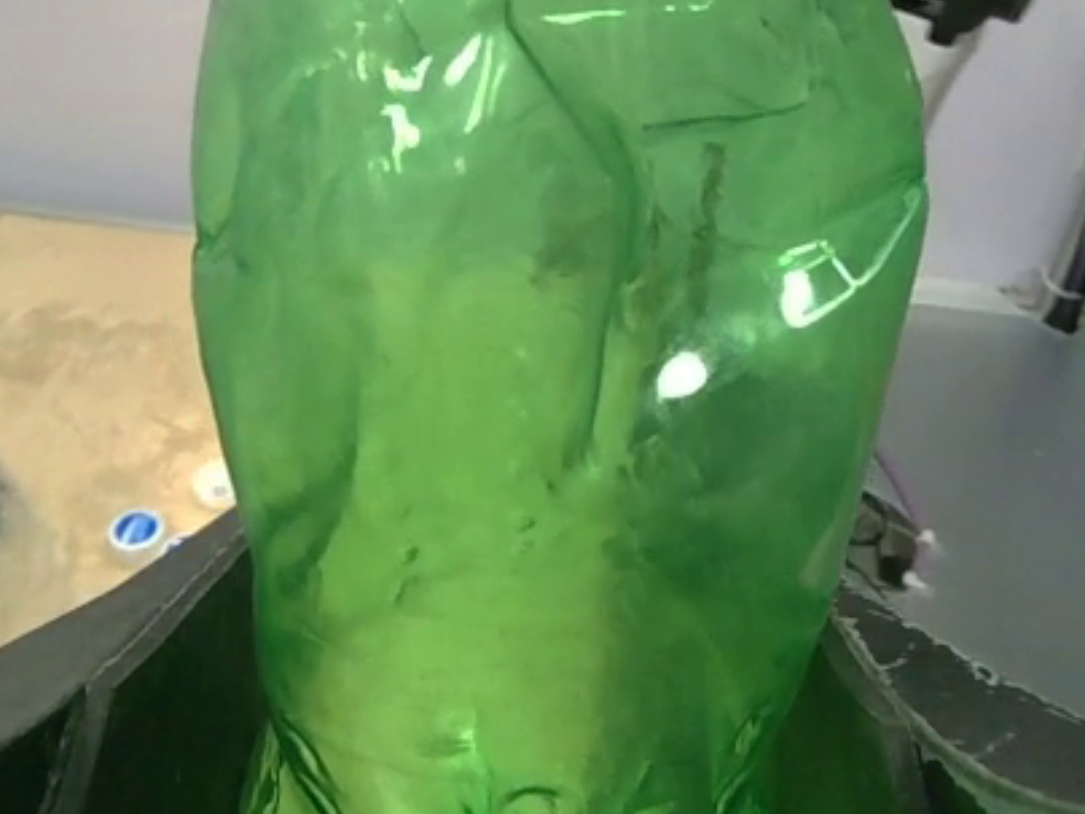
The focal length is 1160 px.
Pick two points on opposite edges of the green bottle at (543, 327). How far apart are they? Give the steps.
Physical span ≈ 5.4 cm
Edge pixels: (200, 327), (901, 327)
Span in pixels = 901 − 200 = 701 px
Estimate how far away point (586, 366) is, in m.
0.080
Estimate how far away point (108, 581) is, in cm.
64.1
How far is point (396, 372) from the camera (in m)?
0.080
